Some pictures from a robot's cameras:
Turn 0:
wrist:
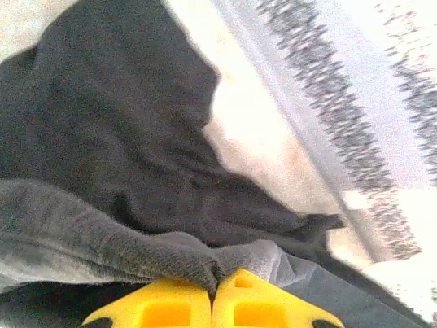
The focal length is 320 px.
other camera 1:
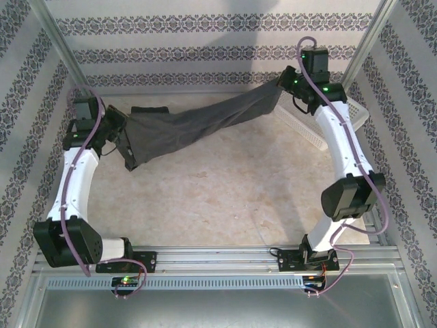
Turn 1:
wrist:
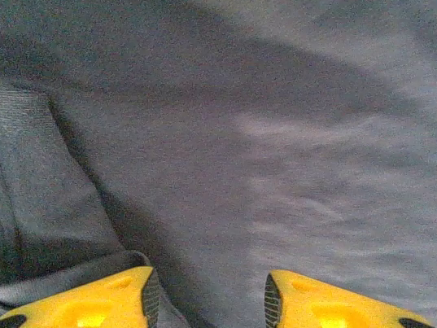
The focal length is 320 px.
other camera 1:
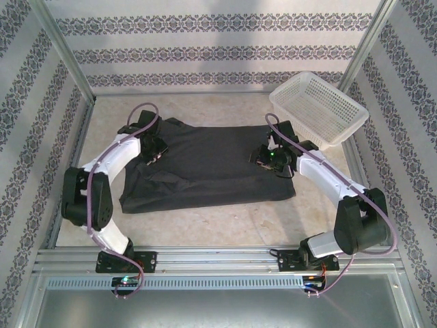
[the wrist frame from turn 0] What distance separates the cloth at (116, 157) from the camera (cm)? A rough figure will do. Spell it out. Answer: thirty-two centimetres
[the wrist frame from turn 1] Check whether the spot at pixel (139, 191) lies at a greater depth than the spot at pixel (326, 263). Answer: no
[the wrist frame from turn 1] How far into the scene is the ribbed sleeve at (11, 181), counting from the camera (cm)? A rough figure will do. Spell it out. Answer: twelve centimetres
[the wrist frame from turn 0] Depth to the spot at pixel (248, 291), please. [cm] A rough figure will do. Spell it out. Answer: eight centimetres
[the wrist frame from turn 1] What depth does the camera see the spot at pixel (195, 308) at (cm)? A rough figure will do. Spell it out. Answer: nineteen centimetres
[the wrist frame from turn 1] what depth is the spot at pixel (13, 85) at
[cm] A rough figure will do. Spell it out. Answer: thirteen centimetres
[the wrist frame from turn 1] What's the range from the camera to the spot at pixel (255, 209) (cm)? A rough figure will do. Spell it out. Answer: eighteen centimetres
